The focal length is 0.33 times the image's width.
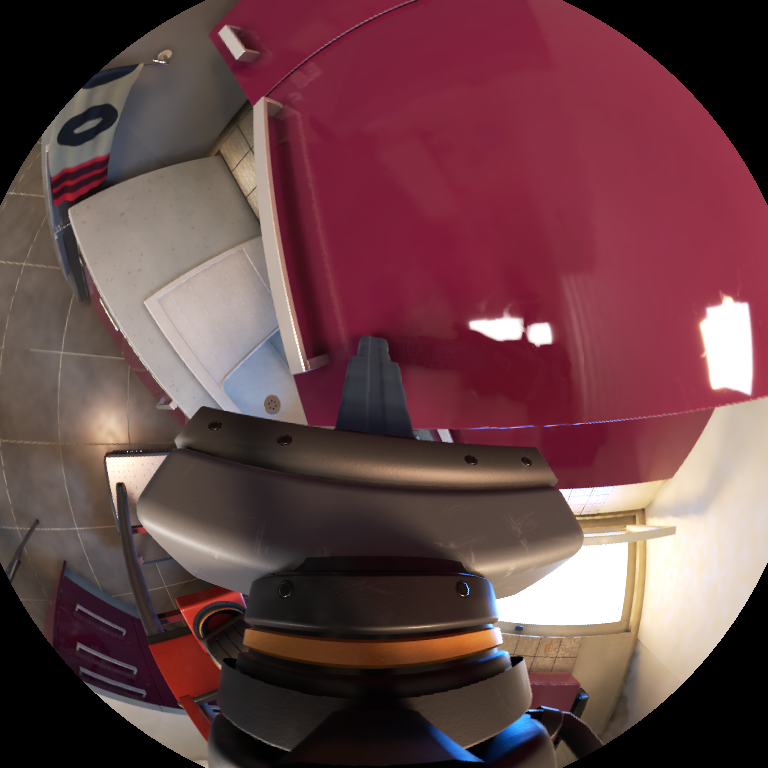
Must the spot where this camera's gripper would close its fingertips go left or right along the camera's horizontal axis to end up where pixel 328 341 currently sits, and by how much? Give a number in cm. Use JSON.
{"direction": "left", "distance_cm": 4.3}

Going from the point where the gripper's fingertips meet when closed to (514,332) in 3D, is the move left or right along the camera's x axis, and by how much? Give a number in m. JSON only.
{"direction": "right", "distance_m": 0.096}

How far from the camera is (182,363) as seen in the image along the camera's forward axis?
521mm

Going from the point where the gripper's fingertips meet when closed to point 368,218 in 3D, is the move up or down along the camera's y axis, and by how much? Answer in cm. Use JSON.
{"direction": "up", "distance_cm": 10.7}

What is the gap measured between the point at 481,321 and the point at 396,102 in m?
0.21

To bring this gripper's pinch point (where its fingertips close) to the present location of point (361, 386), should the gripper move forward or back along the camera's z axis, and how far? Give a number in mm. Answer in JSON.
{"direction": "back", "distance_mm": 80}

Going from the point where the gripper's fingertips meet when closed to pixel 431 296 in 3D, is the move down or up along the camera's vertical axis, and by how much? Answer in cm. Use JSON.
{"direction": "up", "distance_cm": 3.6}

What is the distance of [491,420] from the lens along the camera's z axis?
17.7cm

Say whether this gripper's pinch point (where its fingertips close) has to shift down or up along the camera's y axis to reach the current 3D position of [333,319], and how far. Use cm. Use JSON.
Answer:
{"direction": "up", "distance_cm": 3.2}

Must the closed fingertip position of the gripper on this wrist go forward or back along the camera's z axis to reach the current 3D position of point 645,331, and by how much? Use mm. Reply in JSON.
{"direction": "back", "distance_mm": 107}

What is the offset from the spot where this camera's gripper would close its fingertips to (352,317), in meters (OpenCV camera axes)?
(-0.017, -0.030, 0.008)

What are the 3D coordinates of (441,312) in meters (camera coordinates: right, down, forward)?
(0.041, -0.051, 0.174)

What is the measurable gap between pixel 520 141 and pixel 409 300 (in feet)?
0.50

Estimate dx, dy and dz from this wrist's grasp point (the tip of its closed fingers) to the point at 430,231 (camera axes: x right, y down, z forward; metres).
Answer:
(0.043, -0.082, -0.049)

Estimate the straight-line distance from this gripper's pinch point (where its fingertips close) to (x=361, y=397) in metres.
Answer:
0.09

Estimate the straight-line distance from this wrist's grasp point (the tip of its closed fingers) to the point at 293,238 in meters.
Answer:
0.15

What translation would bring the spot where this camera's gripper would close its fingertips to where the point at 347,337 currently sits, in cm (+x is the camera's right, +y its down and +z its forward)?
(-2.3, -1.4, 1.7)

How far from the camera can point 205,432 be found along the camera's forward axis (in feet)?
0.21

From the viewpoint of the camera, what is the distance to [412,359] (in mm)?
197

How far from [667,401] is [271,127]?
0.50m
